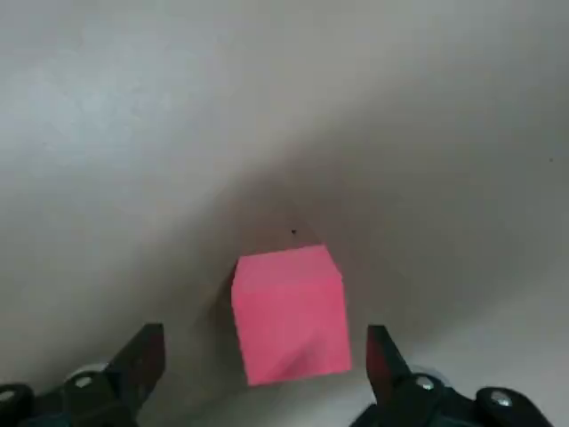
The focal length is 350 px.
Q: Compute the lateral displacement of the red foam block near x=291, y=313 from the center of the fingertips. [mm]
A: right: 10
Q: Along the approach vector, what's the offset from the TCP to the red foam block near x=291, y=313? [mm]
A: 32
